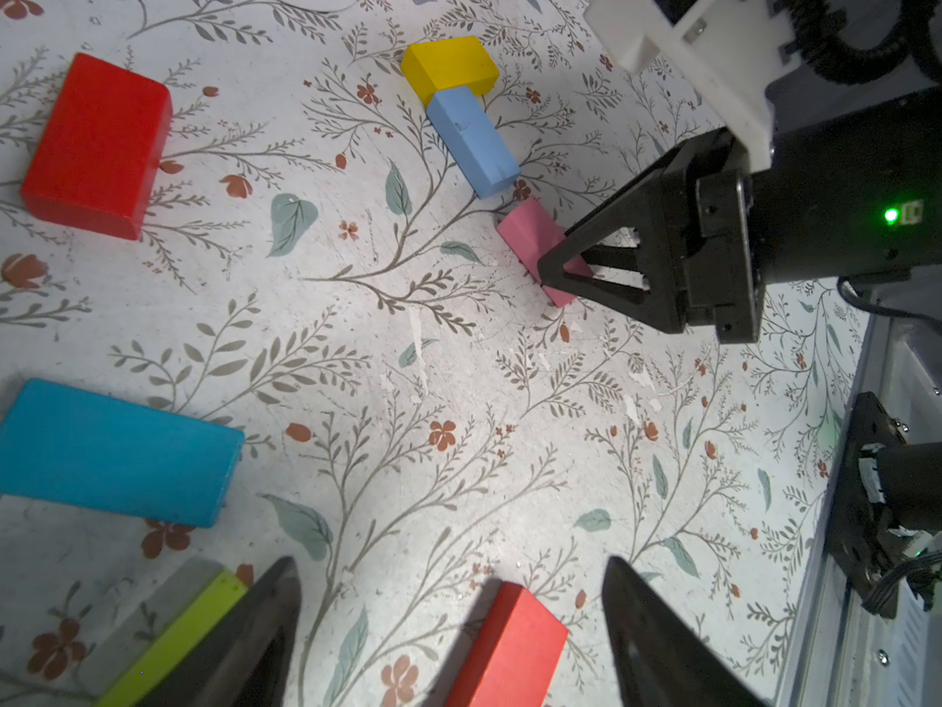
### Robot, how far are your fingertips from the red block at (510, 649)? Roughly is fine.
8 centimeters

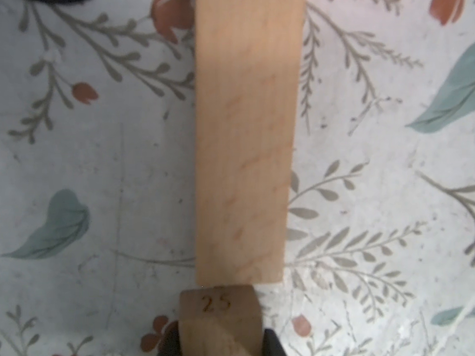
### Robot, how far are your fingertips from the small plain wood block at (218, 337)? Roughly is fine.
2 centimeters

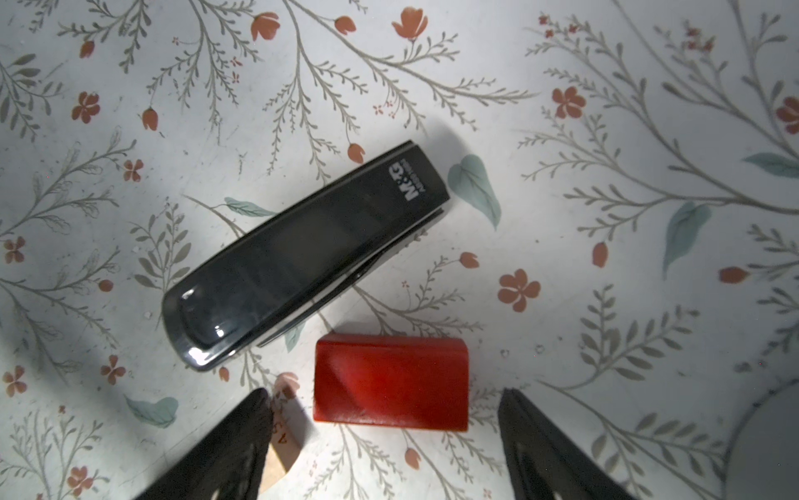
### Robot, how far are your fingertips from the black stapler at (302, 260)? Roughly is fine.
5 centimeters

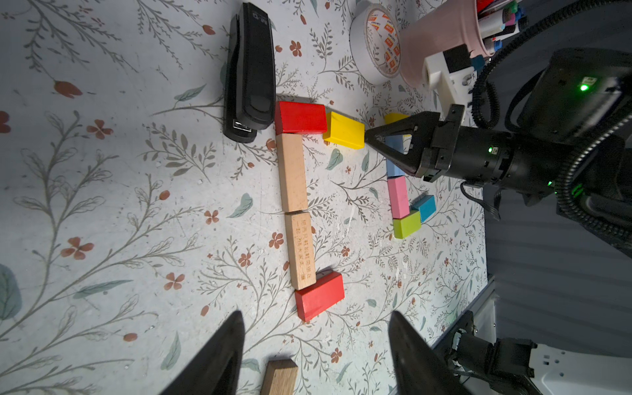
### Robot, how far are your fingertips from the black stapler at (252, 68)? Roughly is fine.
17 centimeters

